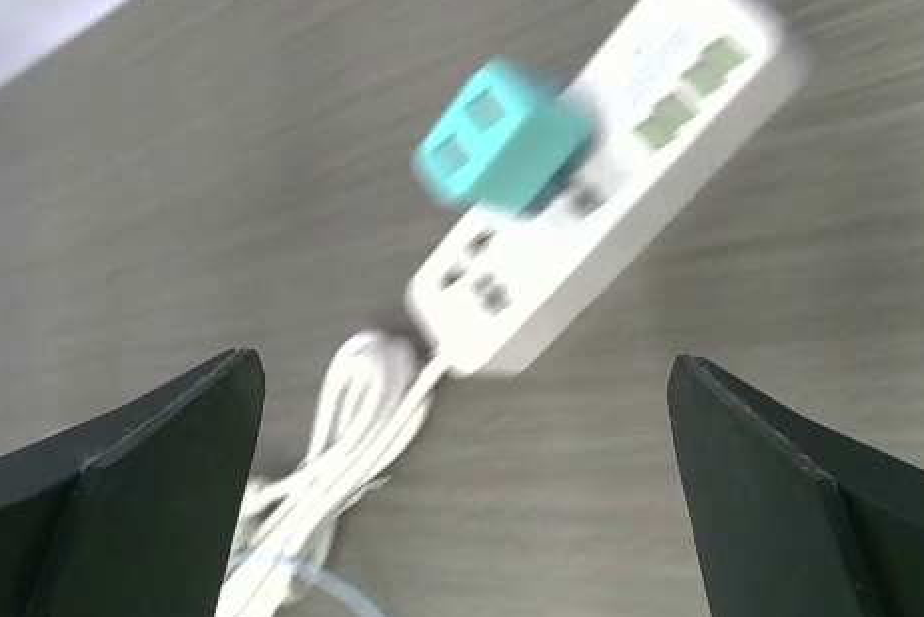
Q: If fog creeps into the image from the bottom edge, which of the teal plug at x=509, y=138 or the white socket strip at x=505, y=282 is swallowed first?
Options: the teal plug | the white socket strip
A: the white socket strip
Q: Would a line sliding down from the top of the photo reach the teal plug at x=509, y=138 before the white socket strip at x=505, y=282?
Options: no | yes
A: yes
